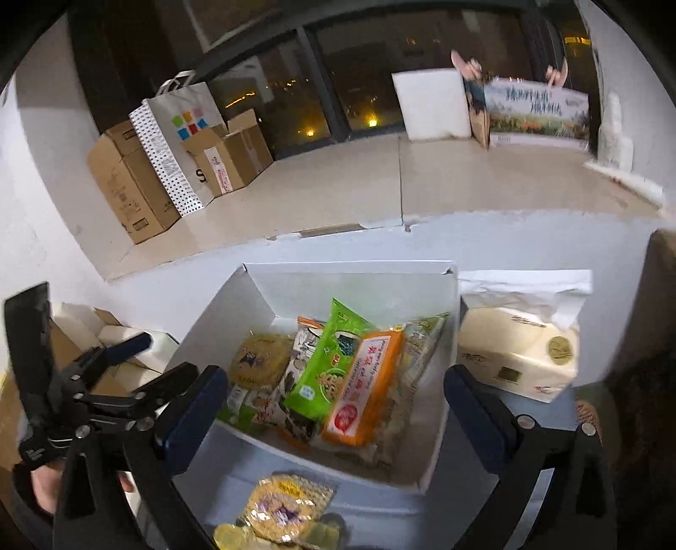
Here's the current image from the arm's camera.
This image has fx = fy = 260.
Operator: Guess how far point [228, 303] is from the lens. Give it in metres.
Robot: Its depth is about 0.338 metres.
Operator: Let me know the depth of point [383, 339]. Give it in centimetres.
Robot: Roughly 26.0 centimetres.
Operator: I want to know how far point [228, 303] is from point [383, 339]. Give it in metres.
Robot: Estimated: 0.213 metres.
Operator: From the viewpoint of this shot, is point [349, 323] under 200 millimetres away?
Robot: No.
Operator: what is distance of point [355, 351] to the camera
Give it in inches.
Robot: It's about 10.8 inches away.
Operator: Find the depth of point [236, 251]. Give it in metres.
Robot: That's 0.398 metres.
